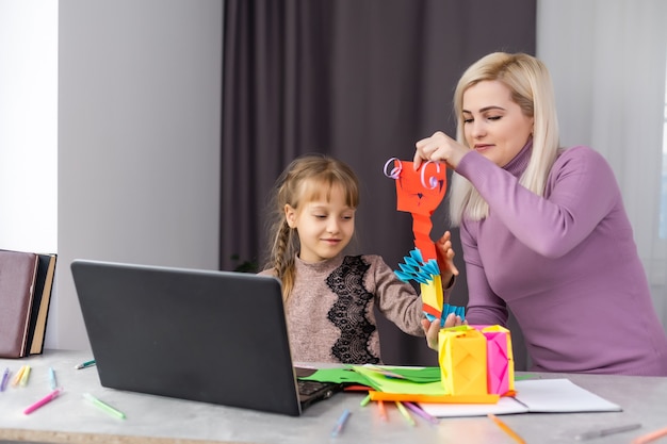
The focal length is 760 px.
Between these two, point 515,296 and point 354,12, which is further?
point 354,12

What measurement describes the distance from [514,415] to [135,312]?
580mm

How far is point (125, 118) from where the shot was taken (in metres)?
2.11

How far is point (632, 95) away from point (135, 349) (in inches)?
77.4

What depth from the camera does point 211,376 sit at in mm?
1120

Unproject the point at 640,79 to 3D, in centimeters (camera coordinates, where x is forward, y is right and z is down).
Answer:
(249, 101, -47)

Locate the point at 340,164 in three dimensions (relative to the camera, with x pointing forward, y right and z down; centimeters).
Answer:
(207, 2, -16)

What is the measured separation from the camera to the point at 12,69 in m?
1.86

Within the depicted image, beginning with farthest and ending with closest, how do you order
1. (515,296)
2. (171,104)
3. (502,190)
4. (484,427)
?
1. (171,104)
2. (515,296)
3. (502,190)
4. (484,427)

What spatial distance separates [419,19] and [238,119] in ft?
2.48

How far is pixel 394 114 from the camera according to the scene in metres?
2.71

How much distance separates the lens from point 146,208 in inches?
88.6

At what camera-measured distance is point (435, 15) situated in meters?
2.63

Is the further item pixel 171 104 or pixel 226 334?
pixel 171 104

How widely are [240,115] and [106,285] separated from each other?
173 centimetres

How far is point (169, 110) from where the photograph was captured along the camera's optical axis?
7.86ft

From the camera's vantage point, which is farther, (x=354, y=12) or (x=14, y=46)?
(x=354, y=12)

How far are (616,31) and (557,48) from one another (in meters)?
0.19

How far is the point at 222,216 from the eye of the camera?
2.84 m

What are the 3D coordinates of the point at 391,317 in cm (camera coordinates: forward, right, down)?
(190, 15, 24)

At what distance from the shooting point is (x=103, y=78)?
1989mm

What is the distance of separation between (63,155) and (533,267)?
115 cm

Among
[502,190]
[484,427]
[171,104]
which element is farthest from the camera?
[171,104]
